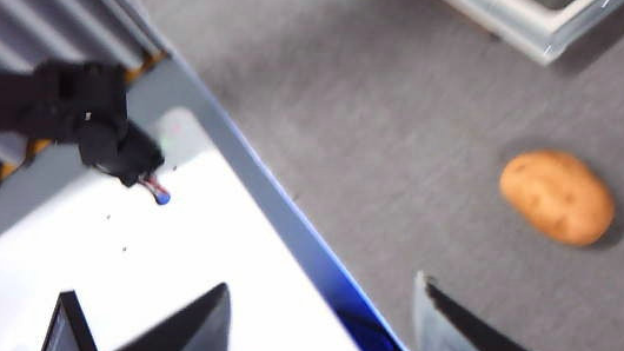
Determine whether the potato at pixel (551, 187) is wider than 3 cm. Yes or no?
yes

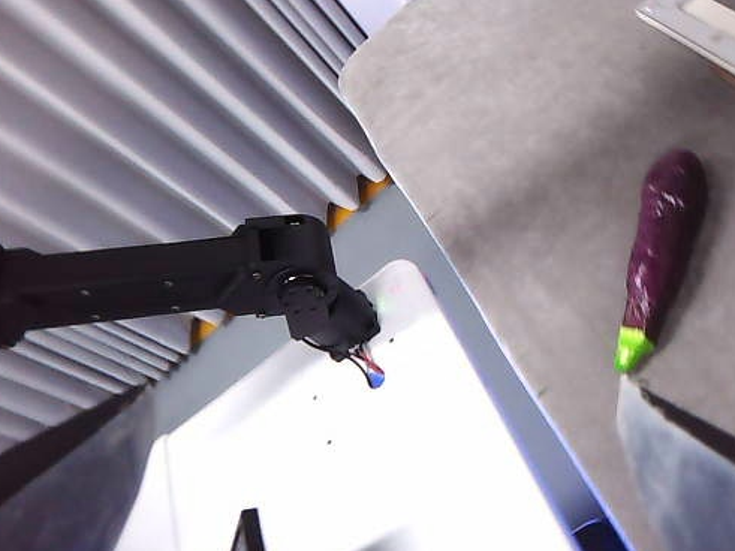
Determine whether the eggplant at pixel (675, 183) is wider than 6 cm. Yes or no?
no

